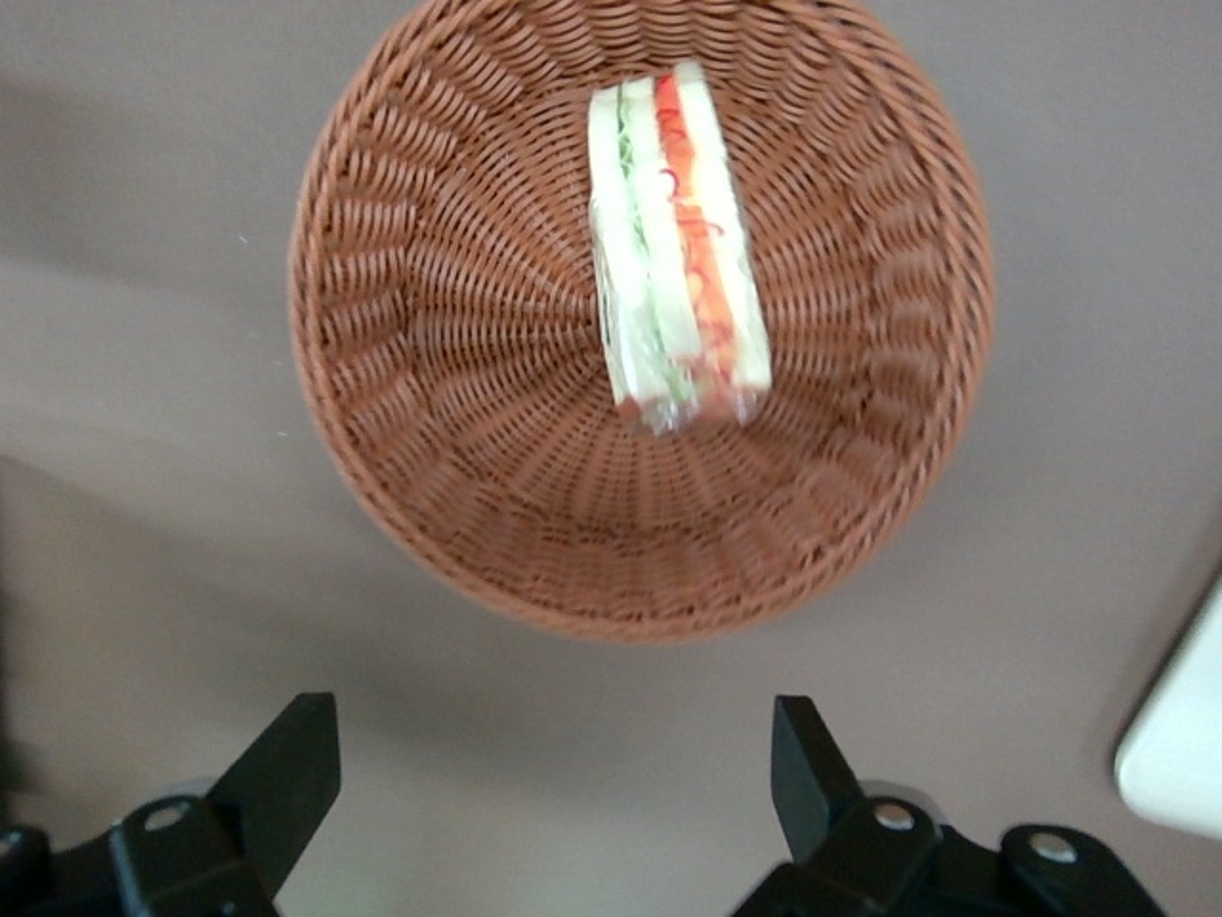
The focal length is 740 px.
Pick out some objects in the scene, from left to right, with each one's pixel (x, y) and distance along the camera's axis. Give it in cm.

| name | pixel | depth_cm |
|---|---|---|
| brown wicker basket | [442, 283] | 35.0 |
| wrapped sandwich | [686, 342] | 24.4 |
| white plastic object | [1169, 759] | 41.4 |

